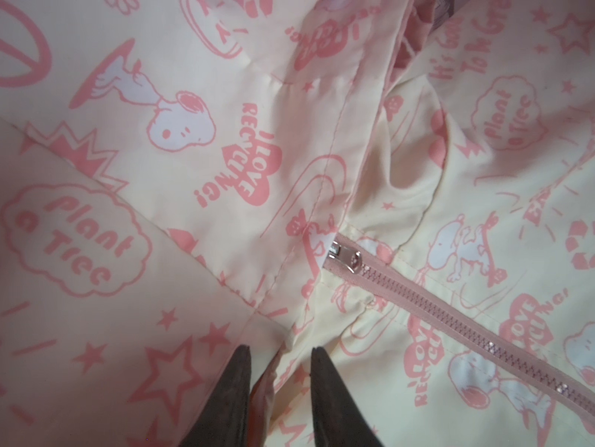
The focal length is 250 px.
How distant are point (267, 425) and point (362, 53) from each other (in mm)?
150

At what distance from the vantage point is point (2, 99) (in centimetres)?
8.3

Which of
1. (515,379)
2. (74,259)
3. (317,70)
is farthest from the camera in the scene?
(515,379)

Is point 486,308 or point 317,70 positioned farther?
point 486,308

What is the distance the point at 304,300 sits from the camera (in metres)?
0.10

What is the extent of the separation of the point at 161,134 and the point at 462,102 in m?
0.17

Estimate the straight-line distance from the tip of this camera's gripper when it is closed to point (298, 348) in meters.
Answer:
0.02

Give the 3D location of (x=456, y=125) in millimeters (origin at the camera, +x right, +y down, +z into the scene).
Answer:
(82, -48, 134)

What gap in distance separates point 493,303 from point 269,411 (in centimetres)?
14.1

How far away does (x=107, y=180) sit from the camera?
0.09 metres

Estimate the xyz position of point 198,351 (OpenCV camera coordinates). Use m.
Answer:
(-0.040, 0.048, 0.099)

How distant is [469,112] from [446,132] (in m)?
0.04

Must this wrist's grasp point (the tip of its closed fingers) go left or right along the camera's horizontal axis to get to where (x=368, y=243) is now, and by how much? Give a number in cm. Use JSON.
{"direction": "right", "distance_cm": 4.2}

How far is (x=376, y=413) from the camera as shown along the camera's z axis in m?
0.13

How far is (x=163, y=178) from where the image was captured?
10.1 centimetres

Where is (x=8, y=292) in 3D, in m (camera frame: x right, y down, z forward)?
(-0.098, 0.022, 0.079)

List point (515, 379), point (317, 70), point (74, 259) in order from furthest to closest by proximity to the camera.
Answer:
point (515, 379) > point (317, 70) > point (74, 259)

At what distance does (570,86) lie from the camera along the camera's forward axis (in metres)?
0.16

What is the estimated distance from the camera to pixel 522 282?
6.15 inches

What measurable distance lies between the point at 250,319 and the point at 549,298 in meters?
0.18

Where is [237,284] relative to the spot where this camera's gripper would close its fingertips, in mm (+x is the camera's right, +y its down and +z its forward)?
(-21, -24, 12)

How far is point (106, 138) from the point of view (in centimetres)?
9.4

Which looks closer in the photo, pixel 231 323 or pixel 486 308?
pixel 231 323

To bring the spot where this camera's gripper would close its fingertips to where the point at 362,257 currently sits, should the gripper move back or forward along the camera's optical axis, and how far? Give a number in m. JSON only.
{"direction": "forward", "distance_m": 0.036}

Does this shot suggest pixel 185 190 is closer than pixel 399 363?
Yes

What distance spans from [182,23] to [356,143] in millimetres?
93

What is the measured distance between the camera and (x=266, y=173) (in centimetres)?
11.8
